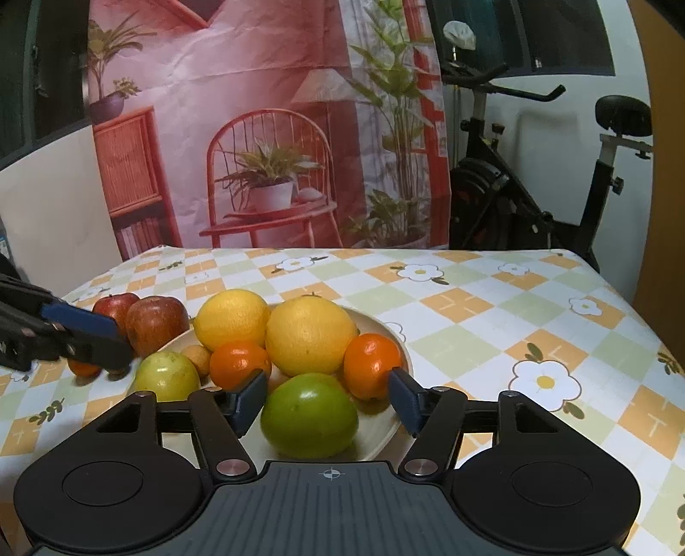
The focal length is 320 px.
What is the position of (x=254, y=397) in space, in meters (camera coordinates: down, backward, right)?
(0.038, -0.117, -0.028)

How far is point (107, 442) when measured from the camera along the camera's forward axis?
55 mm

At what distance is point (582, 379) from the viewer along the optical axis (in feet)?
0.561

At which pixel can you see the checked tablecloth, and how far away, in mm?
(470, 341), 240 mm

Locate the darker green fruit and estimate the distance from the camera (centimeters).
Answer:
[309, 422], 12.2 centimeters

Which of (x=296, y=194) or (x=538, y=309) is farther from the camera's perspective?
(x=296, y=194)

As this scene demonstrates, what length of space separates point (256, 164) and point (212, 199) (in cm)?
17.7

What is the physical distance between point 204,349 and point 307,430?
0.143m

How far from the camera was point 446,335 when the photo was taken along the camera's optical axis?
254 mm

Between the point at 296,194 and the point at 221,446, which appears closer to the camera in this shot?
the point at 221,446

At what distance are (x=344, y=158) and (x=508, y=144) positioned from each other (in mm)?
851

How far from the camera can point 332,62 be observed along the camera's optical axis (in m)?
0.850

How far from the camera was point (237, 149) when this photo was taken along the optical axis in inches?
34.49

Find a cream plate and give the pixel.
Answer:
(399, 341)

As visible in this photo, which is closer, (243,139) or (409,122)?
(243,139)

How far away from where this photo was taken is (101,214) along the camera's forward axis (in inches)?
39.91

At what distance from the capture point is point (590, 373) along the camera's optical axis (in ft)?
0.569

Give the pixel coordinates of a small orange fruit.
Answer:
(83, 368)

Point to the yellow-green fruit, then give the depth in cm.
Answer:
(166,376), 18.3 cm

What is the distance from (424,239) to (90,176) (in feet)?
4.597

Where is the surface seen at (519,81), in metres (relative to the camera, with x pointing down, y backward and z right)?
(-0.977, -0.981, 0.854)

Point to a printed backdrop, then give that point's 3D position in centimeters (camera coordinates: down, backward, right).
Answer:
(266,150), at (-46.6, -90.9, -19.4)

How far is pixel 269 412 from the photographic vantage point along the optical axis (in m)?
0.129
